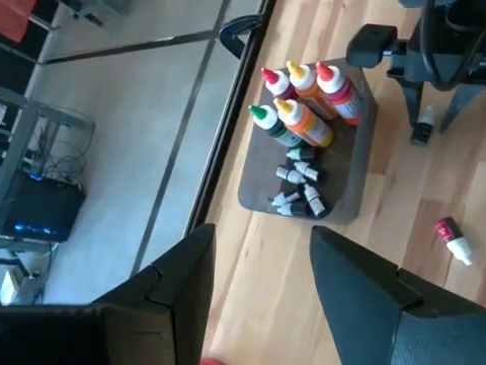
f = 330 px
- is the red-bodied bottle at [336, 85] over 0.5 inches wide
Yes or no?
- yes
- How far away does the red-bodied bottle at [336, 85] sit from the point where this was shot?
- ~36.6 centimeters
